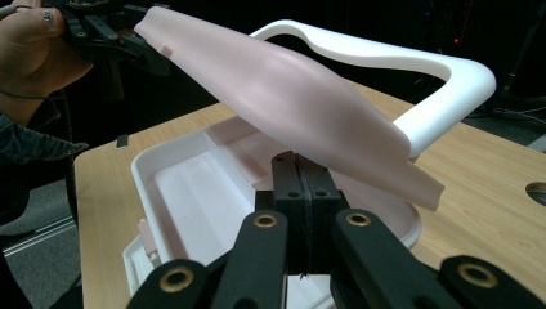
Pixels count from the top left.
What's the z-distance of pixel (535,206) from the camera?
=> 330 millimetres.
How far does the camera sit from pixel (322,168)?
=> 96 millimetres.
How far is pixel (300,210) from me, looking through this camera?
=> 78 millimetres.
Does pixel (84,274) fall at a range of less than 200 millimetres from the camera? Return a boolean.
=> False
